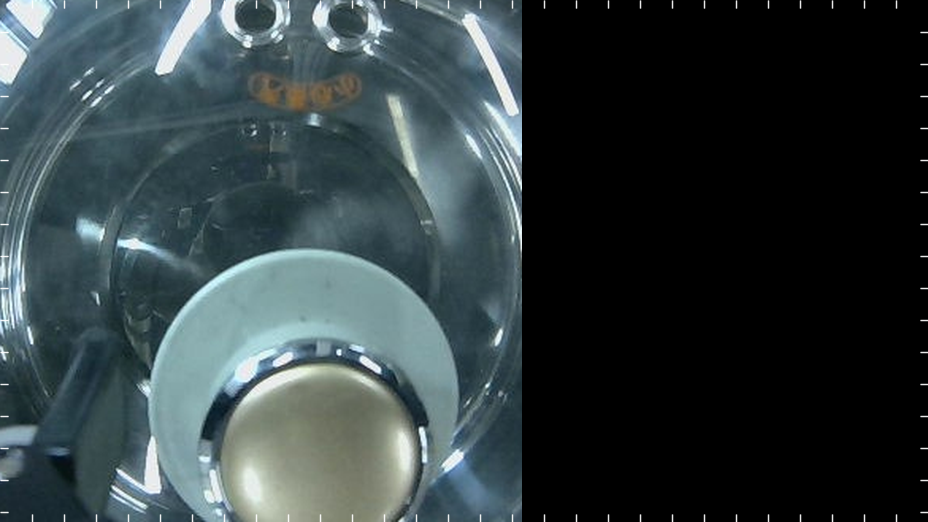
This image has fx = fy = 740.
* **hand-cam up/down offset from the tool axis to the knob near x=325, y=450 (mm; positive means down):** +4
